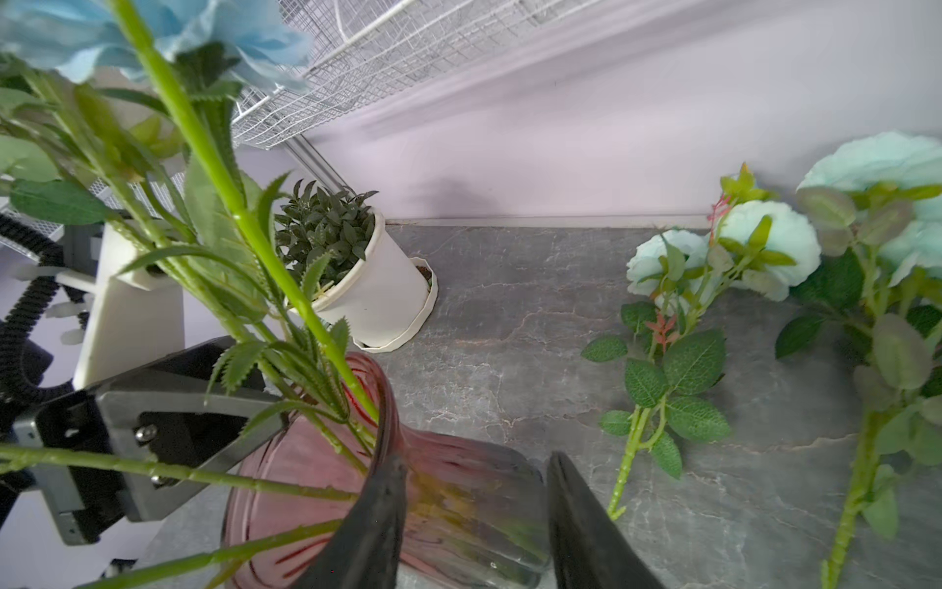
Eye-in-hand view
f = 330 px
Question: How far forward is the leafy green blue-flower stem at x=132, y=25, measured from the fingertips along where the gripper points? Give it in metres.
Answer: 0.02 metres or so.

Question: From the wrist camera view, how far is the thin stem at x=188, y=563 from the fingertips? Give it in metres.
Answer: The thin stem at x=188, y=563 is 0.14 metres away.

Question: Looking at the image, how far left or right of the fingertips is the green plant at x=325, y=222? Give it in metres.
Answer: Just about 0.18 metres left.

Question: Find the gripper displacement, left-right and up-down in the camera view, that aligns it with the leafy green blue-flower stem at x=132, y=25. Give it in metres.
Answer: Shift it 0.07 metres left and 0.10 metres up.

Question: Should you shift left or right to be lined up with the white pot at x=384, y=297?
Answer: left

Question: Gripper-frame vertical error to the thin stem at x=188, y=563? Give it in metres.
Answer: It's 0.07 metres down in the gripper's frame.

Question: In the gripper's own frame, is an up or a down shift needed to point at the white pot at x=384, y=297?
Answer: It's down in the gripper's frame.

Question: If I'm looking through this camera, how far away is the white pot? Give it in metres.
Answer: The depth is 0.44 metres.

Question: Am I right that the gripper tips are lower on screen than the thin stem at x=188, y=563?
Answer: No.

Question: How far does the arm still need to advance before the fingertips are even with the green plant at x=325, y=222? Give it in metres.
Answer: Something like 0.33 metres.

